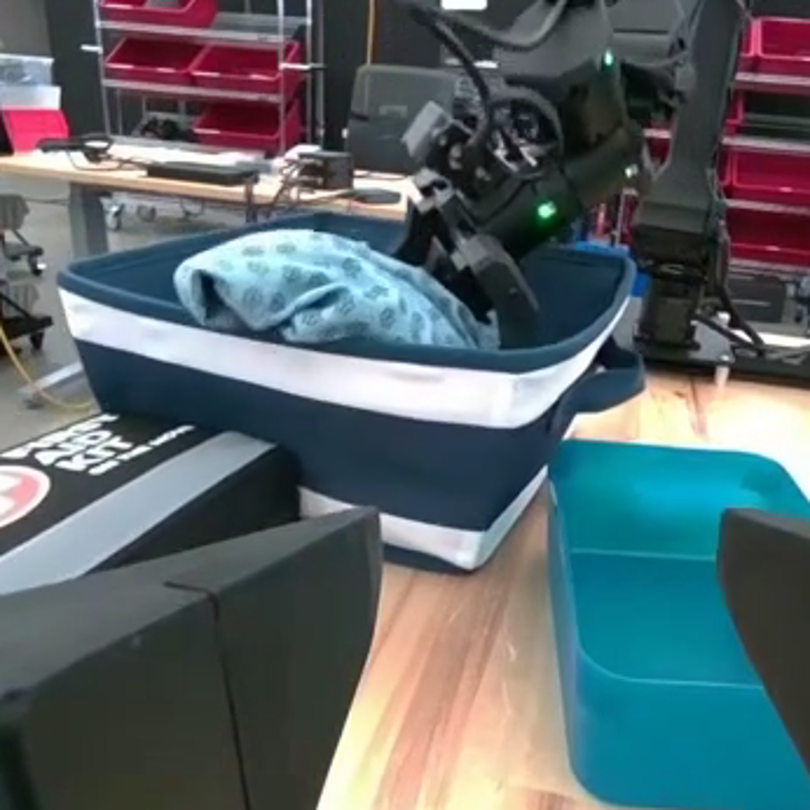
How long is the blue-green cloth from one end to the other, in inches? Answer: 5.3 inches
